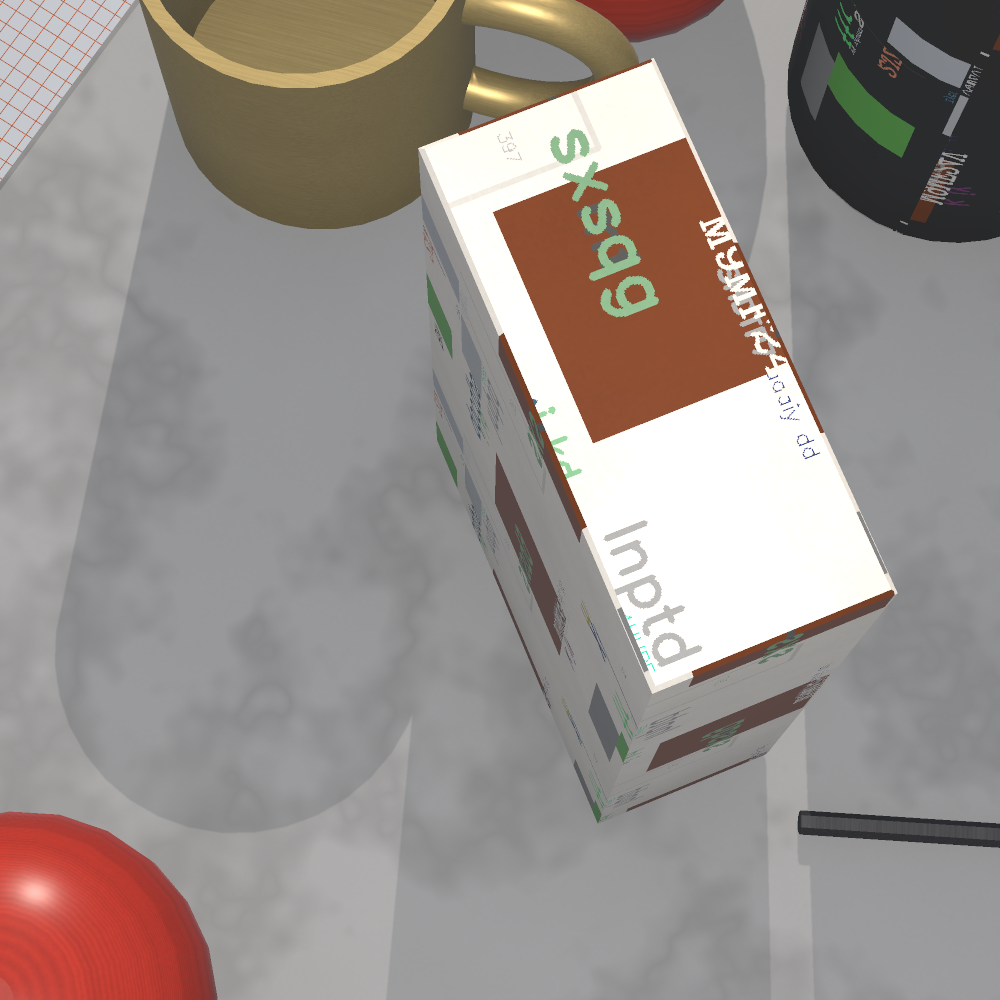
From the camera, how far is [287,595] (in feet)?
1.806

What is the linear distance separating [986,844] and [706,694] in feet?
0.534

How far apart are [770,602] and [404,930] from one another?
19.0cm

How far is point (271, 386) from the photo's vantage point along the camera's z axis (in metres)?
0.561

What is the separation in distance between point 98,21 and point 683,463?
3.458 ft

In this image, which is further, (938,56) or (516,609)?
(516,609)

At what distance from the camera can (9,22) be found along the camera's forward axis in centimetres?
136.9

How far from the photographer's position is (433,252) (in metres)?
0.422

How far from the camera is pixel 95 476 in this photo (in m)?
0.556

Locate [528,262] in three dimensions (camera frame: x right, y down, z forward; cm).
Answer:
(0.4, -3.6, 38.2)

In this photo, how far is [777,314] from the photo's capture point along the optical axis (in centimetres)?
56.6

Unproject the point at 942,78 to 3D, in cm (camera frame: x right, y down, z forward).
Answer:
(8.4, -8.0, 48.5)

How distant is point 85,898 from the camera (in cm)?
47.3

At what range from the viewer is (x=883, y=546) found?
55.4 centimetres

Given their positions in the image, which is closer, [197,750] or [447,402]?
[447,402]

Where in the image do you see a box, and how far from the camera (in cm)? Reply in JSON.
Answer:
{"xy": [635, 441], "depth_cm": 37.6}

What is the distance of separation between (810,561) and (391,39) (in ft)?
0.801

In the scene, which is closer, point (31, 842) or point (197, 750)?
point (31, 842)
